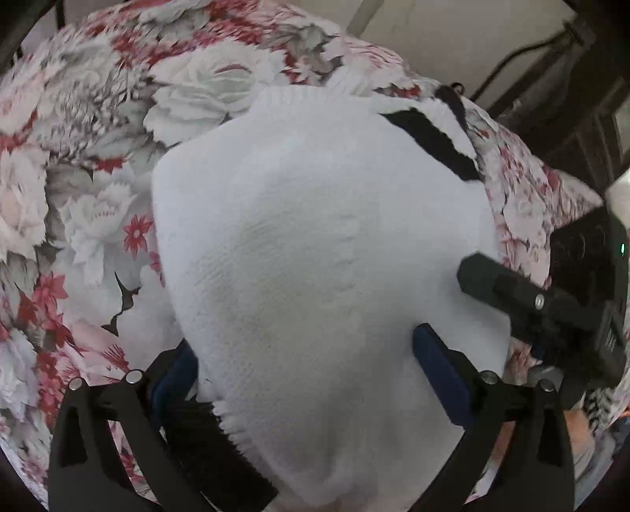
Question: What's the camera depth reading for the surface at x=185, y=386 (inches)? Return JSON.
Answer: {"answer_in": 3.0}

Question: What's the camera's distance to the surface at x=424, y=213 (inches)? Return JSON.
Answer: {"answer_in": 4.4}

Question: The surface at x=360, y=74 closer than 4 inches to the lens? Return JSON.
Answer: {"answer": false}

